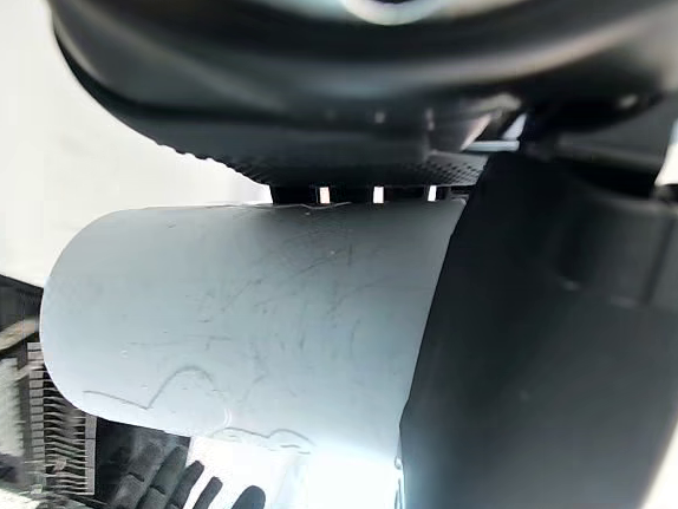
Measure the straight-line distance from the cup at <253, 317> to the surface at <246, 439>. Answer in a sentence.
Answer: A straight line from the cup at <253, 317> to the surface at <246, 439> would be 3.2 centimetres long.
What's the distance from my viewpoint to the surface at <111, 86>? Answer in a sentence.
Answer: From where the picture was taken, the surface at <111, 86> is about 5.4 centimetres away.
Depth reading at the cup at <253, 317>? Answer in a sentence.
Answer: Relative to the camera, the cup at <253, 317> sits at a depth of 7.7 centimetres.
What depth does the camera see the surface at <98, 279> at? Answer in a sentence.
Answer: The surface at <98, 279> lies at roughly 9.5 centimetres from the camera.
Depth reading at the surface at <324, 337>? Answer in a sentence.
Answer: The camera sees the surface at <324, 337> at a depth of 7.0 centimetres.
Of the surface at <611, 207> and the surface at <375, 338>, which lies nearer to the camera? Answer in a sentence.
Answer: Between the surface at <375, 338> and the surface at <611, 207>, the nearer to the camera turns out to be the surface at <611, 207>.
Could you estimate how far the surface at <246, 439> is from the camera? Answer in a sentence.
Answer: The depth of the surface at <246, 439> is 8.4 centimetres.
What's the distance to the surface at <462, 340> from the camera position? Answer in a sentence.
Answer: The photo places the surface at <462, 340> at a depth of 5.3 centimetres.
